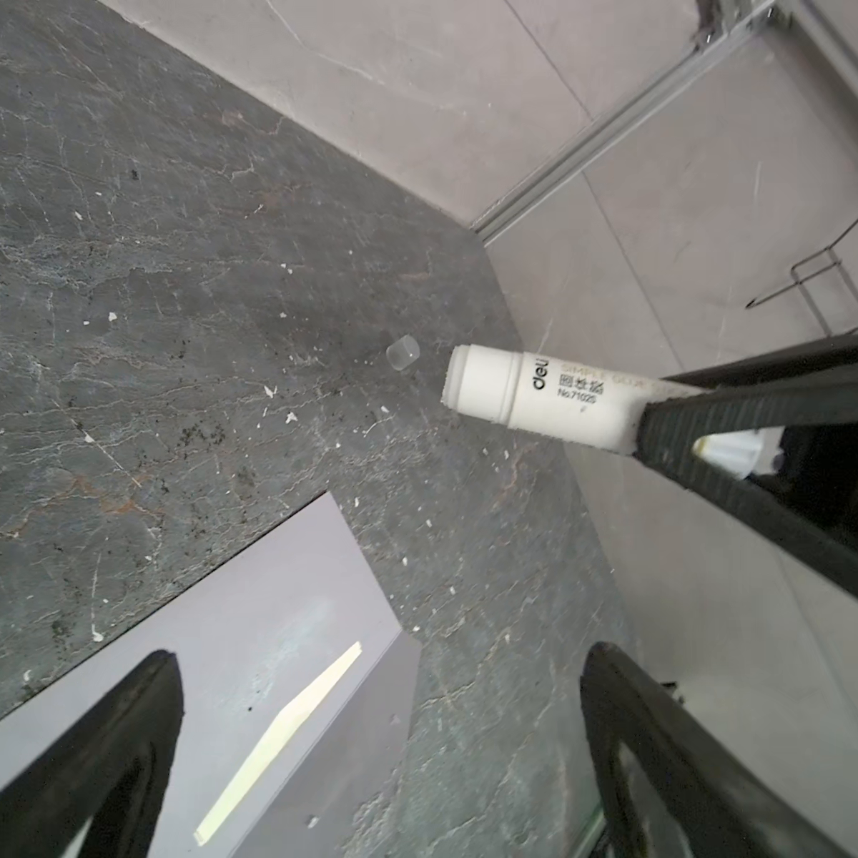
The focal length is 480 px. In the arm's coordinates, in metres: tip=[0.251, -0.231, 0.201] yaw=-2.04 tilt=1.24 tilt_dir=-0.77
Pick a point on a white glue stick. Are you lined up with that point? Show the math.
White glue stick: at (564, 400)
Where the gripper would land if lowered straight down: (90, 756)
Gap right in the picture ≈ 0.051 m
Gap up in the picture ≈ 0.075 m
Picture right, in the arm's axes = (cos(yaw), sin(yaw)) = (cos(-2.04), sin(-2.04)) = (-0.452, -0.892)
Picture up, in the arm's axes = (-sin(yaw), cos(yaw)) = (0.892, -0.452)
Move = gap right × picture right + gap up × picture up = 0.051 × (-0.452, -0.892) + 0.075 × (0.892, -0.452) = (0.044, -0.079) m
New position = tip + move = (0.251, -0.231) + (0.044, -0.079) = (0.295, -0.310) m
Length of the move = √(0.044² + (-0.079)²) = 0.090 m
Lined up (within 0.02 m)? 0.090 ≥ 0.02, so no
